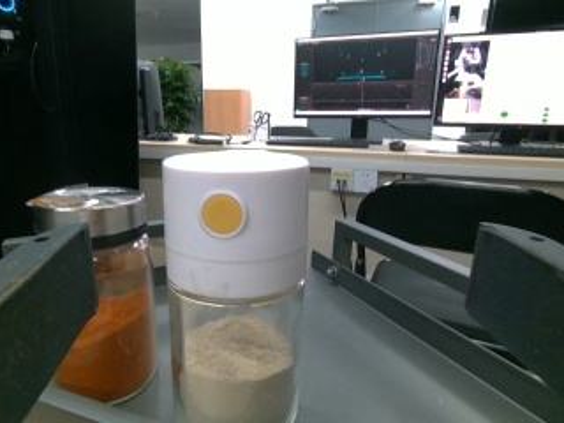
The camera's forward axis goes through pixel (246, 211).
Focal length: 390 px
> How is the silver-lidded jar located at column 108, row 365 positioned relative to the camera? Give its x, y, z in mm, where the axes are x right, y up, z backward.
(-73, -82, -204)
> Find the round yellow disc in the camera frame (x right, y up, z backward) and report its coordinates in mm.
(-9, 2, -146)
